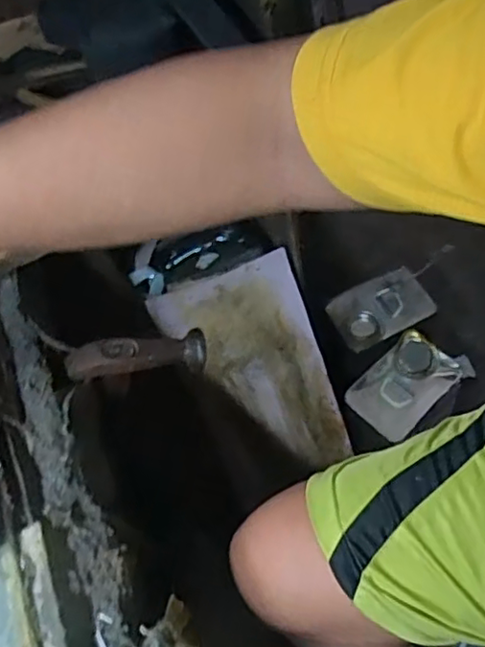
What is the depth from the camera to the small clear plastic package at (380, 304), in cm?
96.6
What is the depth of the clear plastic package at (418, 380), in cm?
91.1
